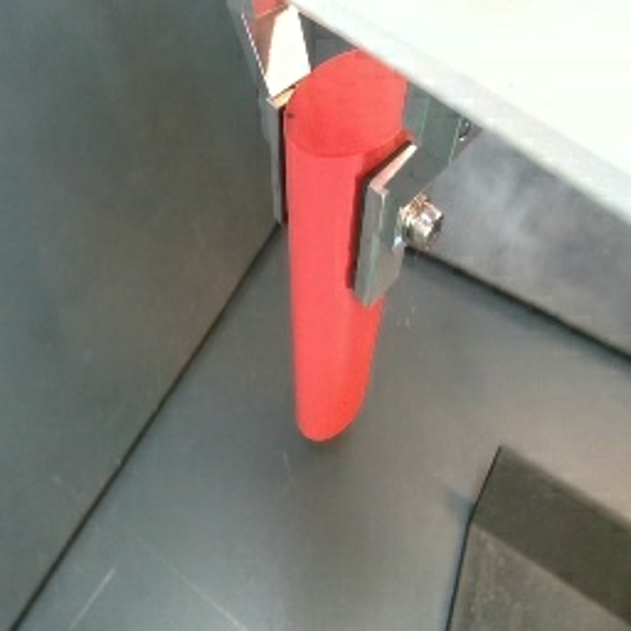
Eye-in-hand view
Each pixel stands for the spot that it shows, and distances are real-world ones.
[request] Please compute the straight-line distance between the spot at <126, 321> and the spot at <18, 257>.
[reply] 6.4 cm
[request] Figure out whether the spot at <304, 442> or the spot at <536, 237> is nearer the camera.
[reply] the spot at <304, 442>
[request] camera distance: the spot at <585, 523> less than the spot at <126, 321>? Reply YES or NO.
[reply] YES
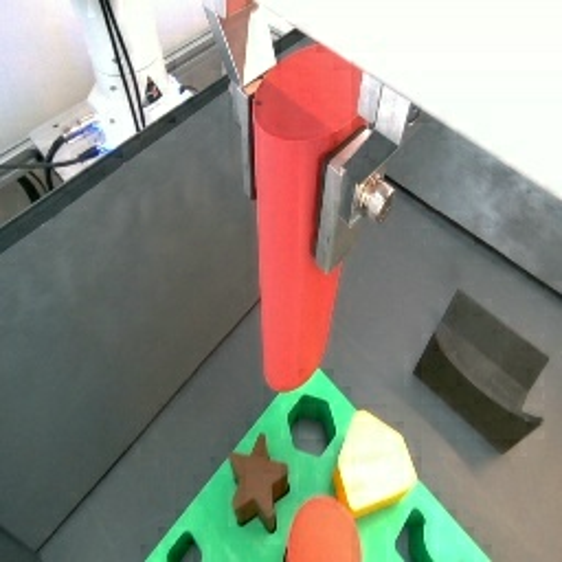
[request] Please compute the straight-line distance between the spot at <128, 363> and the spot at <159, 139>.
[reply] 20.7 cm
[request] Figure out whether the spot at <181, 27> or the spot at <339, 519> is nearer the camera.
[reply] the spot at <339, 519>
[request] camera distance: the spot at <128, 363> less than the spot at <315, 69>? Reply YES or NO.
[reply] NO
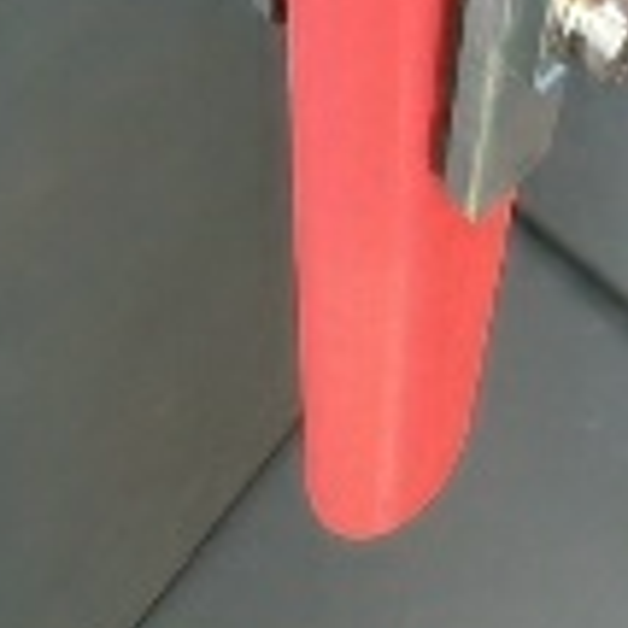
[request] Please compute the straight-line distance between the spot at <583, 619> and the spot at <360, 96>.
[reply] 31.6 cm
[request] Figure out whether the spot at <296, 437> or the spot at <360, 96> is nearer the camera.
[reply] the spot at <360, 96>
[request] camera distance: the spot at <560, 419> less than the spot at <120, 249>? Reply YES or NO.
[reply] NO
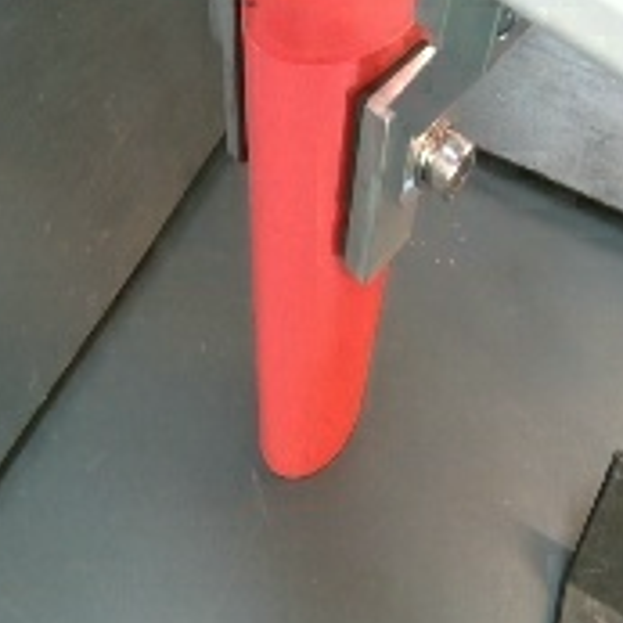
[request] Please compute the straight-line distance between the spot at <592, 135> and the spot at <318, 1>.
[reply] 20.5 cm
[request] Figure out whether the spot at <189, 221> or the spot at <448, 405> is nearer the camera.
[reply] the spot at <448, 405>
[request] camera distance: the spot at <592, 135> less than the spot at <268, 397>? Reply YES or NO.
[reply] NO
